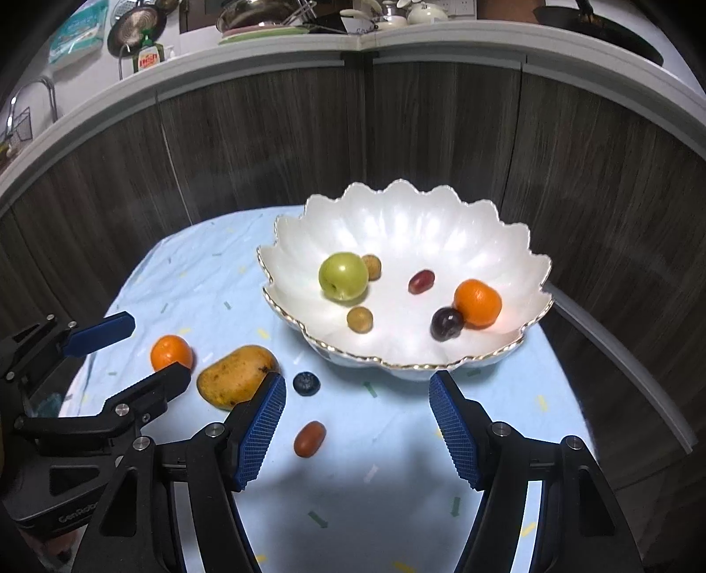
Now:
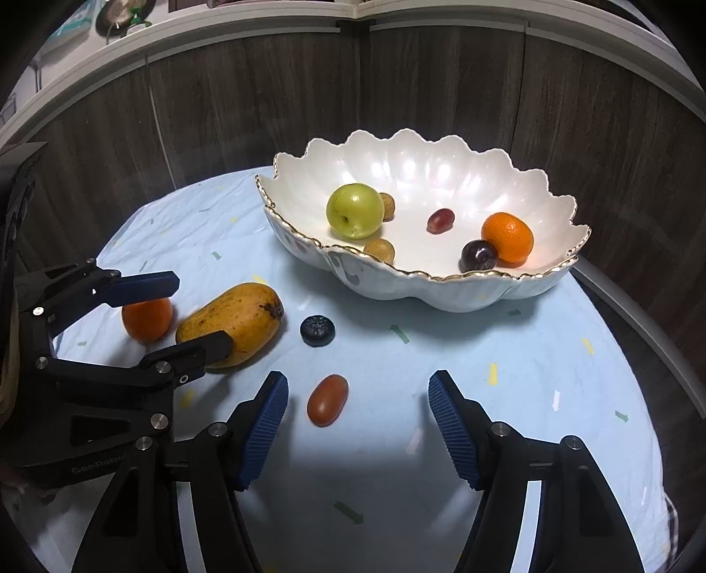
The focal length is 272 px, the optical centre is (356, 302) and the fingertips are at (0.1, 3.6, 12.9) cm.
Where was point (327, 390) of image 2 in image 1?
[309, 432]
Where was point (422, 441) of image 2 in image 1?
[377, 474]
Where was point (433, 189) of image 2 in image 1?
[422, 244]
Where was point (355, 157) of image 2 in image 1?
[351, 212]
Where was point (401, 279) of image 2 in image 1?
[361, 362]
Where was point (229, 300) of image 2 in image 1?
[236, 361]
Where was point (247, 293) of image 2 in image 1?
[249, 357]
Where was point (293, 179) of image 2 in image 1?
[292, 240]
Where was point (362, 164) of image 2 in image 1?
[357, 219]
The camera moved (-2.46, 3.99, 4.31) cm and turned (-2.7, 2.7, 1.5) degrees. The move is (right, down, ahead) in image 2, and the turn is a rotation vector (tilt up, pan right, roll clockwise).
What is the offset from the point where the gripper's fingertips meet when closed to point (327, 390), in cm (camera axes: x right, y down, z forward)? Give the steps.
In image 1: (309, 432)
Lens distortion: too large to triangulate
Depth by eye ≈ 13.6 cm
Right of the camera ≈ -1.5 cm
Down from the camera ≈ 4.6 cm
Offset = (right, down, depth) - fingertips = (-1.5, 4.6, 13.6) - (0.1, 3.6, 12.9) = (-1.6, 1.0, 0.7) cm
Between the fingers? maybe
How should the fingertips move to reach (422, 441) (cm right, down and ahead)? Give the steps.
In image 1: (377, 474)
Lens distortion: significant, but it mostly cancels in the depth
Corrected for the turn = (377, 474) rotated by (2.7, -2.7, -1.5) degrees = (368, 456)
Disparity in x = 368 - 422 = -54 px
Pixels from centre = 368 - 356 = 12 px
Depth = (focal length * move right - pixels from centre * move ahead) / disparity = (272 * (-2.46) - 12 * 4.31) / (-54) = (-669.12 - 51.72) / (-54) = -720.84 / (-54) = 13.3 cm
Right of the camera ≈ 3.6 cm
Down from the camera ≈ 7.6 cm
Offset = (right, down, depth) - fingertips = (3.6, 7.6, 13.3) - (0.1, 3.6, 12.9) = (3.5, 4.0, 0.4) cm
Between the fingers? no
